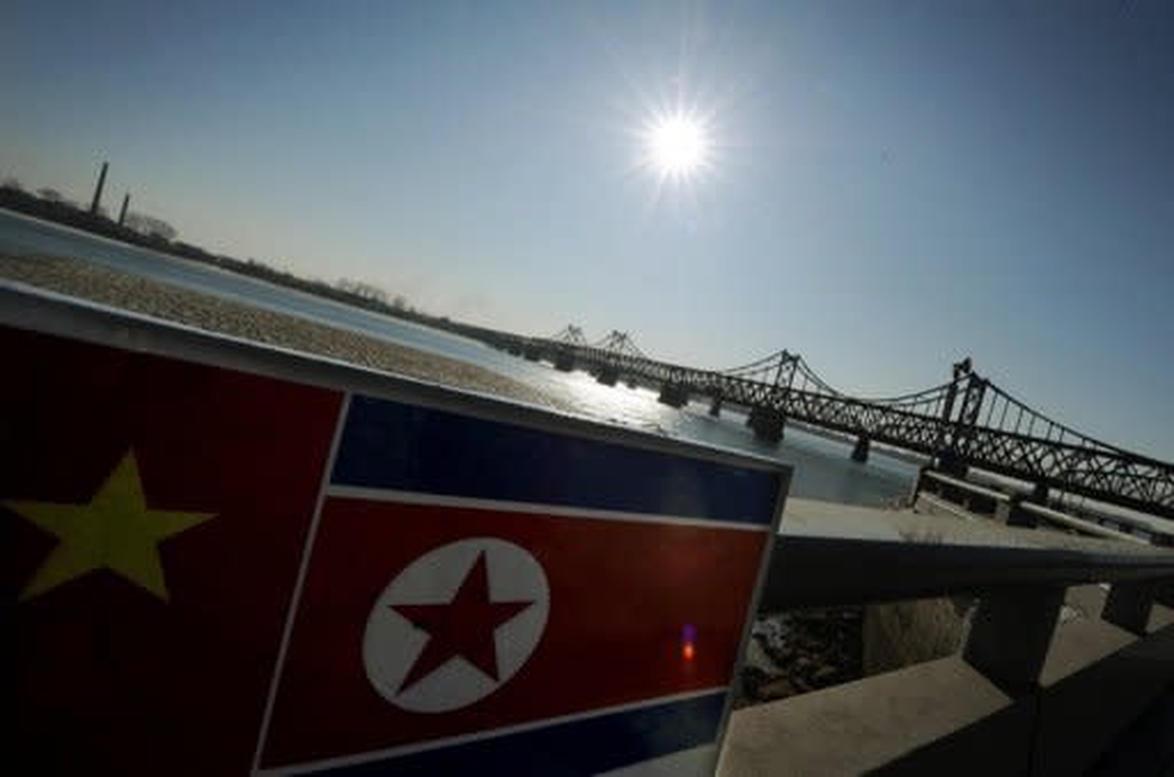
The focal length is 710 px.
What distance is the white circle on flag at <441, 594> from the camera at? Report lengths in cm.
64.4 centimetres
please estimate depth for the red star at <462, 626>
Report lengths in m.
0.660 metres
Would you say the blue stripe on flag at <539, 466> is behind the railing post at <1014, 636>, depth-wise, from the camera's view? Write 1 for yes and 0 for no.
0
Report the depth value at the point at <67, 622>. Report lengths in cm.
48.1 centimetres
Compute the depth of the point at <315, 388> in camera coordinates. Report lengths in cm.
55.2 centimetres
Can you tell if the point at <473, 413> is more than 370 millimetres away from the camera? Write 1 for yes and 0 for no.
1
